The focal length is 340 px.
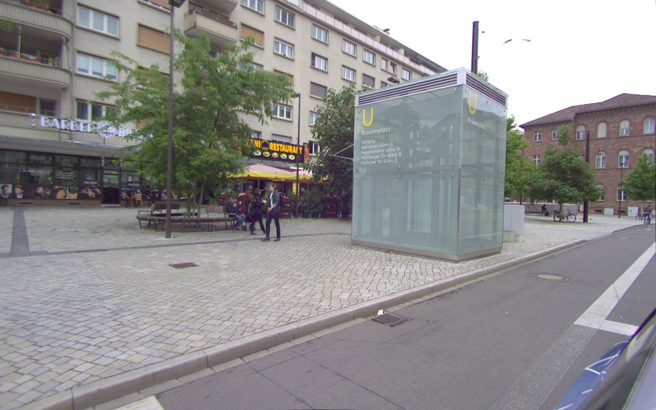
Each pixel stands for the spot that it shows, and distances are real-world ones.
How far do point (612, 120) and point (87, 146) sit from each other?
228ft

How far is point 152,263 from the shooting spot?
7303mm

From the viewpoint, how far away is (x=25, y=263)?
22.0ft

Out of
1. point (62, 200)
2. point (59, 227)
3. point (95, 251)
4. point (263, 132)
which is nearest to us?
point (95, 251)

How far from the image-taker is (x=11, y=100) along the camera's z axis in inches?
779

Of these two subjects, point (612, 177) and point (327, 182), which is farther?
point (612, 177)

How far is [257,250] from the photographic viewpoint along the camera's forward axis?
921cm

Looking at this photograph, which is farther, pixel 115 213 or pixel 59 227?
pixel 115 213

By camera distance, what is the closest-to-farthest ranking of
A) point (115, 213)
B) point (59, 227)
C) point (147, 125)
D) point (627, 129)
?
point (147, 125) < point (59, 227) < point (115, 213) < point (627, 129)

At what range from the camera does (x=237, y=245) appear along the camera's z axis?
389 inches

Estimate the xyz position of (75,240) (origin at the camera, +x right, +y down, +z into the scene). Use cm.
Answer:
(-689, 104, 941)

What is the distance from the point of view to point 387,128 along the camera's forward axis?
9.41 m

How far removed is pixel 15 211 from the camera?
53.4 feet

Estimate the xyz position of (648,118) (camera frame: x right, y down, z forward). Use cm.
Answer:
(4901, -1195, 5108)

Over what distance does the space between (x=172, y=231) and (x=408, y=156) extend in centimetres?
828

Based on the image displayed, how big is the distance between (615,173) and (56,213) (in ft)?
229

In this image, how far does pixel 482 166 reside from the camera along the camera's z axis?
8.62m

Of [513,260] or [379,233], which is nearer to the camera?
[513,260]

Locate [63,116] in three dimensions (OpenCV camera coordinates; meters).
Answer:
(-15.38, -4.83, 20.05)

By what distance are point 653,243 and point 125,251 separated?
18.8m

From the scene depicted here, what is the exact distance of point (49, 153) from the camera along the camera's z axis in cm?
1967

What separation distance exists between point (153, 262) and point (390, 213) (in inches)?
234

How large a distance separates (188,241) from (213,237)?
0.99 metres
